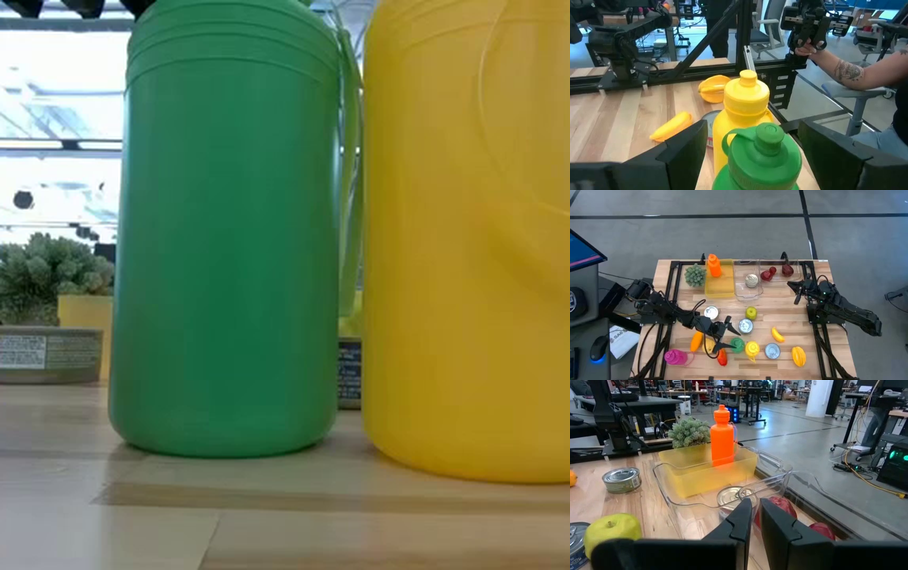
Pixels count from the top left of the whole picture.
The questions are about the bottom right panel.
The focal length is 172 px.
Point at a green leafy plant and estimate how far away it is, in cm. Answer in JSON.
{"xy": [690, 433], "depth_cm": 56.1}
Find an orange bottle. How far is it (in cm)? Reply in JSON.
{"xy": [722, 435], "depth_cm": 51.5}
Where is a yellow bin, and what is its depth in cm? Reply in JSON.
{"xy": [702, 472], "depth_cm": 42.4}
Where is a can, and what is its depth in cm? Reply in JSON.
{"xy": [731, 495], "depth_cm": 36.9}
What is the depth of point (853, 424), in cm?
313.0
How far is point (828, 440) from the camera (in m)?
3.877
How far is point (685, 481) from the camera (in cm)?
40.8
